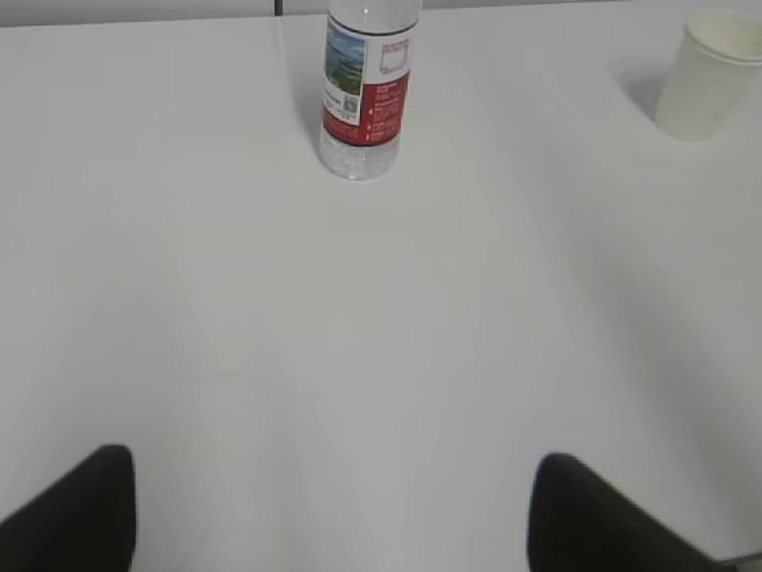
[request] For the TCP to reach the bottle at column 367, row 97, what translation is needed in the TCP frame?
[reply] Right 23 mm, up 40 mm, forward 383 mm
